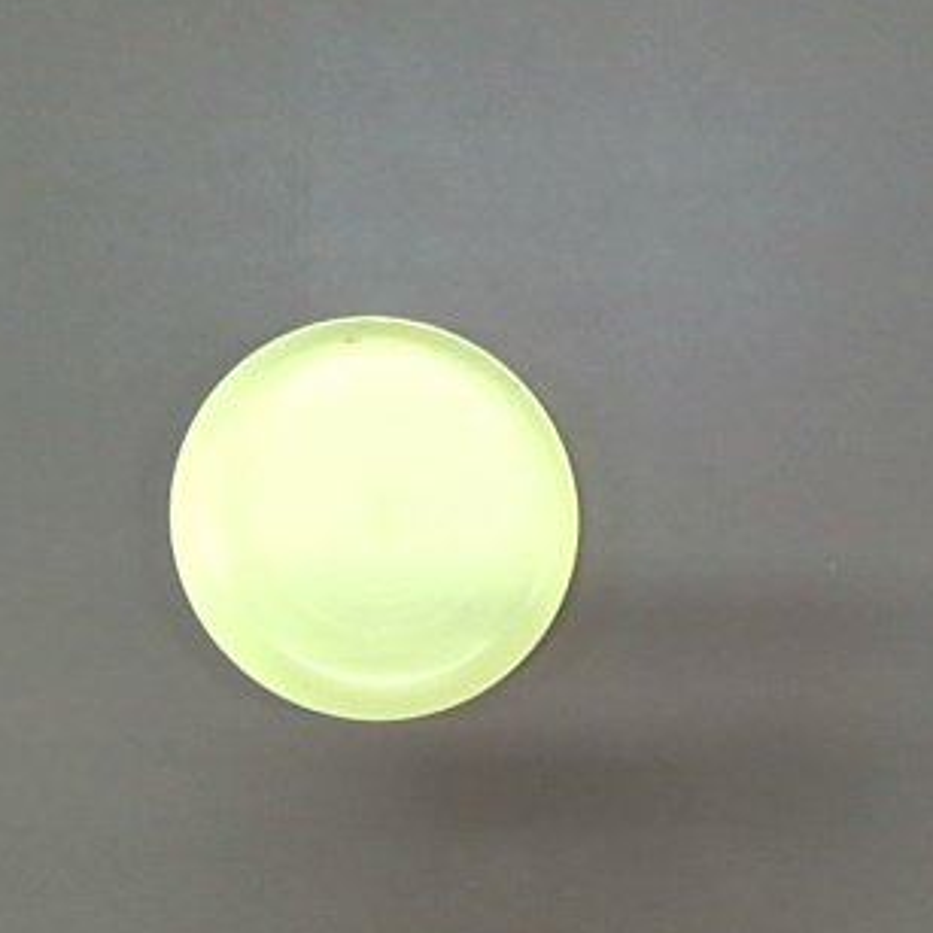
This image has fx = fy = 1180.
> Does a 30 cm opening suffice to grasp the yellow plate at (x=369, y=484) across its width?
Yes
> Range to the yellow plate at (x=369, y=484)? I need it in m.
0.551
